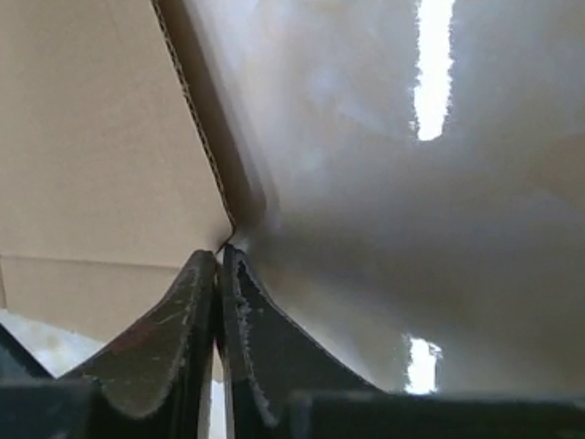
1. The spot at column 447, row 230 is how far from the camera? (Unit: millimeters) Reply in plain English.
109mm or so.
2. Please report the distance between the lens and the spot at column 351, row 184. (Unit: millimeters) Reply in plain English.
It's about 119mm away.
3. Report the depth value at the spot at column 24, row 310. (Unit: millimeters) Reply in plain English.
Maybe 308mm.
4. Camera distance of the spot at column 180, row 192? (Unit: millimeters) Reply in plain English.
Estimated at 158mm.
